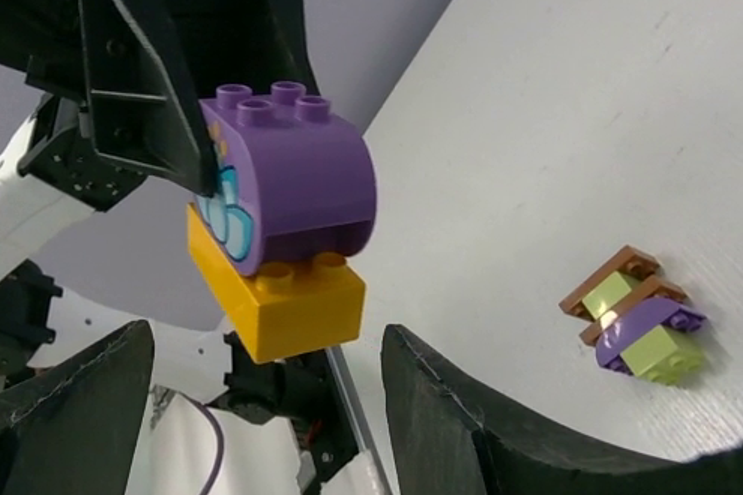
To reach the yellow-green lego at pixel <662, 356> starting at the purple lego at pixel <296, 198>, which would be the wrong way to move in the image, left or right?
left

To stretch a string straight from the camera to one object, which needs the longer string, the purple lego at pixel <296, 198> or the yellow-green lego at pixel <662, 356>?
the yellow-green lego

Slicing the image top to bottom at a point between the purple lego at pixel <296, 198> and the yellow-green lego at pixel <662, 356>, would the purple lego at pixel <296, 198> be in the right or left half?
left

Starting at the camera, which would the arm touch after the longer straight move, the yellow-green lego at pixel <662, 356> or the purple lego at pixel <296, 198>?
the yellow-green lego

After turning the picture upside down, would the purple lego at pixel <296, 198> end up nearer the top edge than the yellow-green lego at pixel <662, 356>?
no

